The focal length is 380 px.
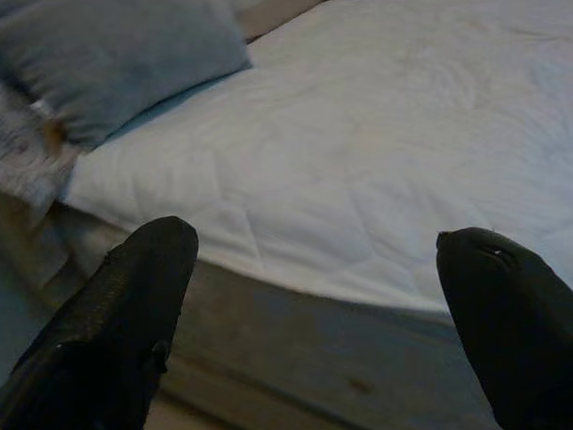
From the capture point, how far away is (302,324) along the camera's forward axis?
1.291 ft

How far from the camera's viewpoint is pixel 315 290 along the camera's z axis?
13.84 inches

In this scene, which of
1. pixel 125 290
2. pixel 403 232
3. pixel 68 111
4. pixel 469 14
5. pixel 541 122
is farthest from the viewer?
pixel 469 14

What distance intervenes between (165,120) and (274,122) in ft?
0.540

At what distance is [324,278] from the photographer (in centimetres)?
35.3

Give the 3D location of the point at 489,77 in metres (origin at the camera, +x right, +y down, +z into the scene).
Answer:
(0.295, -0.200, 0.552)

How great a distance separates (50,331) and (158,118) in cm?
54.6

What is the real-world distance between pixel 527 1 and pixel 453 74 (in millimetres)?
513

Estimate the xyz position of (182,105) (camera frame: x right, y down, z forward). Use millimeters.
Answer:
(-159, -166, 582)

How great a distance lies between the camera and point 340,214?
0.369 m

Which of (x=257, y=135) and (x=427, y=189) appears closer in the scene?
(x=427, y=189)

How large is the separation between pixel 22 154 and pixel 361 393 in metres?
0.510

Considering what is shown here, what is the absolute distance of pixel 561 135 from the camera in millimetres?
411

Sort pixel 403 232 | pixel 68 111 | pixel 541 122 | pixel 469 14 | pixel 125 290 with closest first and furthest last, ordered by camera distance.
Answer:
pixel 125 290 < pixel 403 232 < pixel 541 122 < pixel 68 111 < pixel 469 14

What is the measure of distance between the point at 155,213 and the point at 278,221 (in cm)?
15.0

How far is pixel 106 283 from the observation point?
0.066 m

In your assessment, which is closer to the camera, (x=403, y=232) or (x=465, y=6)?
(x=403, y=232)

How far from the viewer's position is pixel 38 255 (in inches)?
22.29

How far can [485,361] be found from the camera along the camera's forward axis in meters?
0.080

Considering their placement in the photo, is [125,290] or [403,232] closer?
[125,290]

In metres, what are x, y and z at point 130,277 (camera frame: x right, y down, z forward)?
(-0.028, 0.011, 0.068)

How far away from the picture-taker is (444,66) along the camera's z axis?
1.997 feet
